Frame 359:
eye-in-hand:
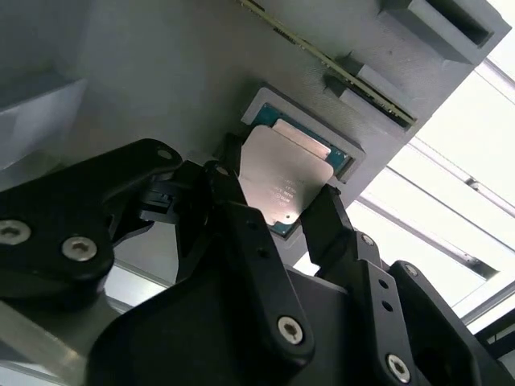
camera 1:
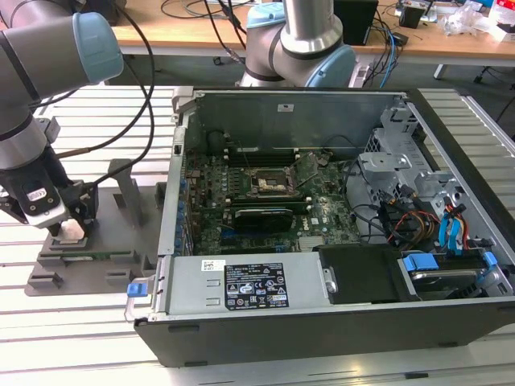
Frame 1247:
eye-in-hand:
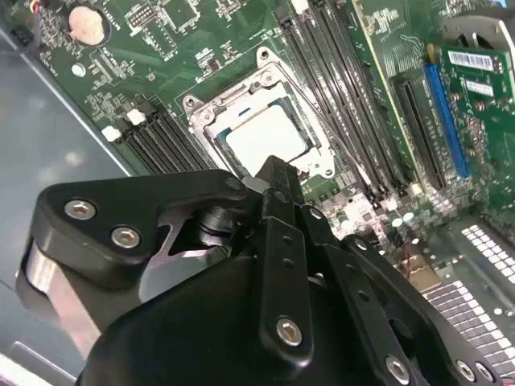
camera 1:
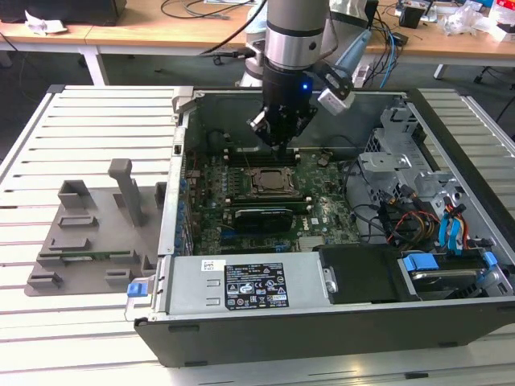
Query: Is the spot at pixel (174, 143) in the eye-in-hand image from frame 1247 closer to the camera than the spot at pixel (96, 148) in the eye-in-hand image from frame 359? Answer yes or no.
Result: No.
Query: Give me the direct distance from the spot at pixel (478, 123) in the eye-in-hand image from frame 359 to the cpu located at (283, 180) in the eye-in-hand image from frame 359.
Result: About 101 mm.
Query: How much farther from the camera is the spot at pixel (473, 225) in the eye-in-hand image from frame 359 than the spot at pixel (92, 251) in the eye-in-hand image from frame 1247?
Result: 121 mm.
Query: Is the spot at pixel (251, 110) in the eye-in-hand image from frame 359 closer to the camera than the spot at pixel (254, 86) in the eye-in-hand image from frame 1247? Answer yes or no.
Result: Yes.
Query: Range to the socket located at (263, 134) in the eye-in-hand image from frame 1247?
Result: About 214 mm.
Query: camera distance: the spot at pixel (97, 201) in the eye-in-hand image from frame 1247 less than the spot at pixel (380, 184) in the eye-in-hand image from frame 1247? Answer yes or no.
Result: Yes.
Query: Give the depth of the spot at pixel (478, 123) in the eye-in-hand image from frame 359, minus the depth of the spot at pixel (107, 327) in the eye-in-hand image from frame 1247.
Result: 93 mm.
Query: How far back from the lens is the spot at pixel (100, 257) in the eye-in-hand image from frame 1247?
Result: About 65 mm.
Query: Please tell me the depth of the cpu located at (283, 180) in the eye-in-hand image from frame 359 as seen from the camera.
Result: About 147 mm.
